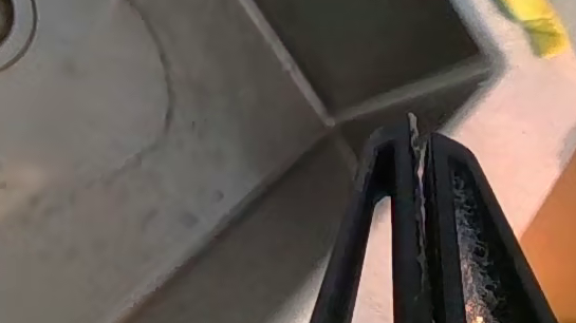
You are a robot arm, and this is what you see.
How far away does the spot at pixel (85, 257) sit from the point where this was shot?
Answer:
58.9 centimetres, roughly.
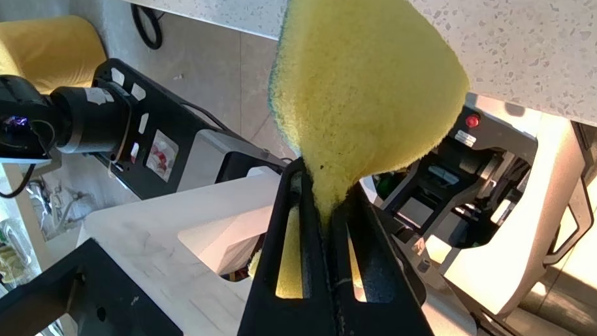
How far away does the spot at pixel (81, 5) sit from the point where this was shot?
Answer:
222.0 centimetres, roughly.
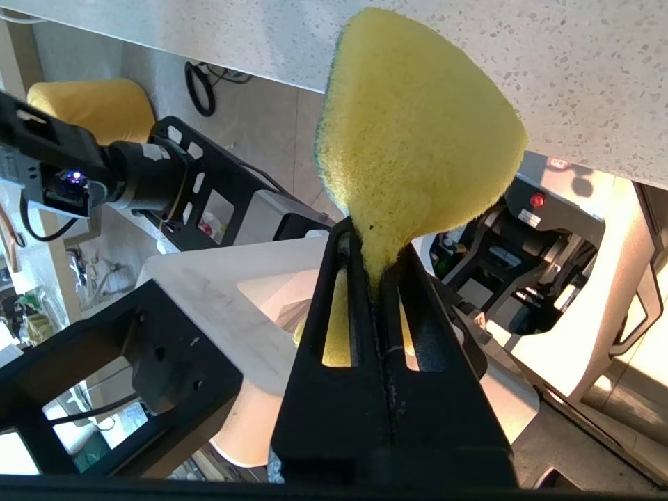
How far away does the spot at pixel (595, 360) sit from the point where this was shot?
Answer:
97.5 centimetres, roughly.
